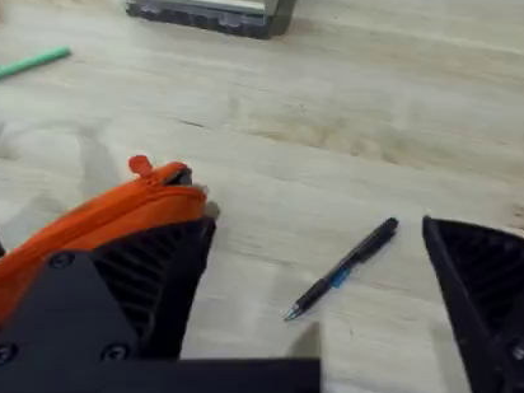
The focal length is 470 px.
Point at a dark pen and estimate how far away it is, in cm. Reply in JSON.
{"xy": [346, 266], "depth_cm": 44.4}
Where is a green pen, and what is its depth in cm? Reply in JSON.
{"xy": [12, 68], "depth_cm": 55.8}
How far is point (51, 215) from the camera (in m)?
0.481
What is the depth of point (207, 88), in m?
0.548
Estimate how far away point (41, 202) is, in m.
0.488
